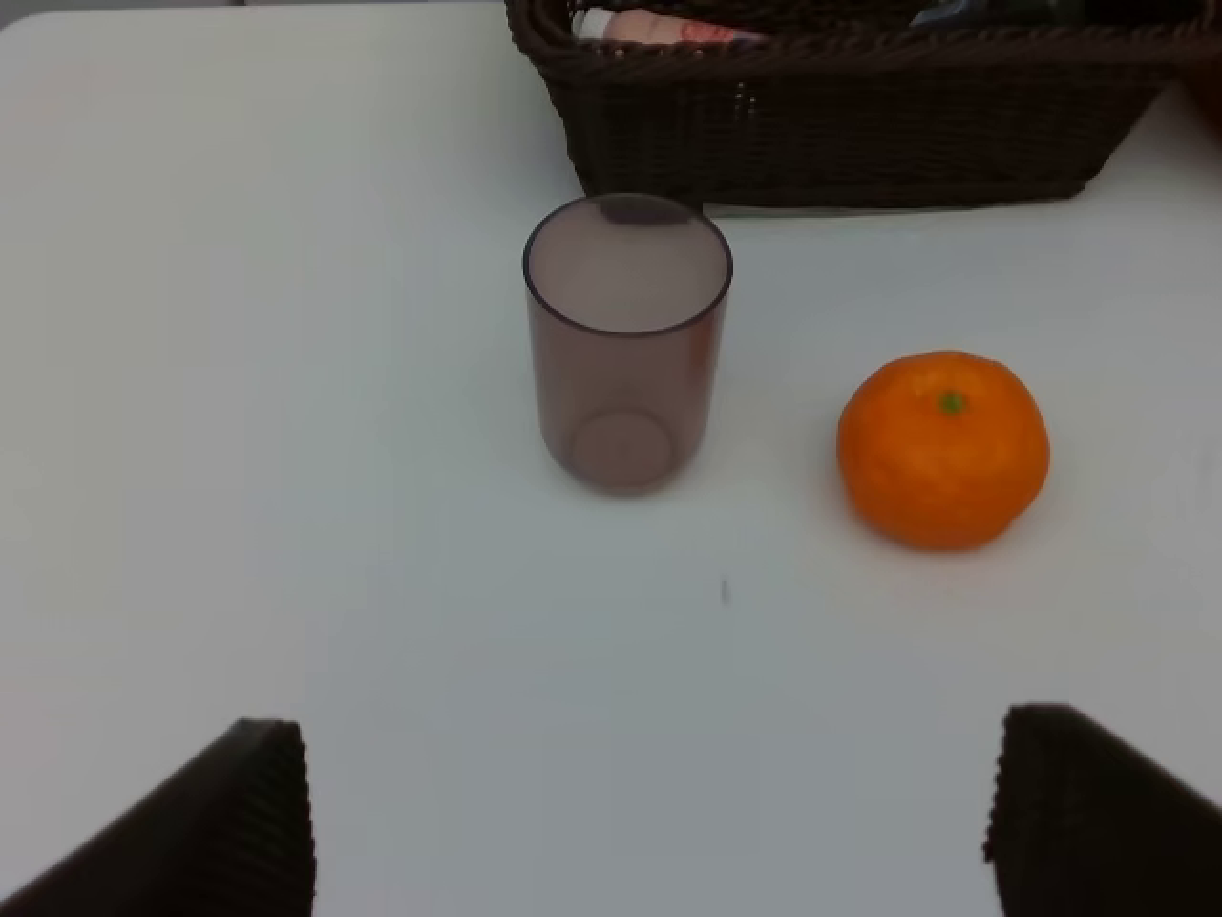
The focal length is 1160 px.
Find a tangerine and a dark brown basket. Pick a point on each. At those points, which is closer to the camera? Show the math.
Tangerine: pixel (946, 449), depth ≈ 40.1 cm
Dark brown basket: pixel (860, 134), depth ≈ 49.6 cm
Comparison: 40.1 < 49.6
Closer to the camera: tangerine
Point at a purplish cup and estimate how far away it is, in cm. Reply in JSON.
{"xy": [629, 342], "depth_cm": 36.9}
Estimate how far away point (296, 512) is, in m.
0.44
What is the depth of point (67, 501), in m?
0.44
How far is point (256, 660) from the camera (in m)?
0.40
